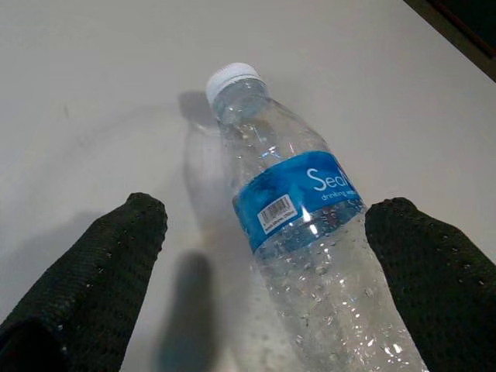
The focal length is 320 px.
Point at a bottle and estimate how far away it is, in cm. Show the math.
Position in the image: (300, 208)
Opposite edges: (251, 247), (363, 203)
Size in pixels = sqrt((363 - 251)**2 + (247 - 203)**2) = 120 px
True size ~ 4.7 cm
Depth = focal length * true size / size in pixels = 320 * 4.7 / 120 = 12.5 cm
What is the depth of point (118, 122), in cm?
16.7
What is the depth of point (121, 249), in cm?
6.9
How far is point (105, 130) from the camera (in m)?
0.162
